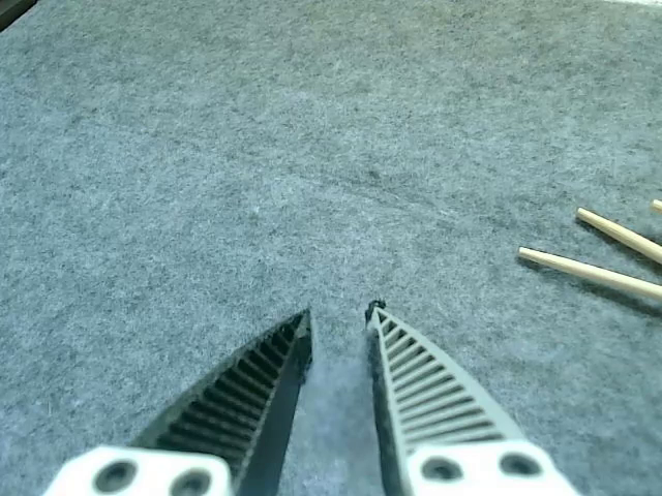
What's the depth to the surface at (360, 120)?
roughly 257 mm
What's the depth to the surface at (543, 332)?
roughly 177 mm
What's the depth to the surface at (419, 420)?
roughly 93 mm
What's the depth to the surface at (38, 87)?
roughly 337 mm
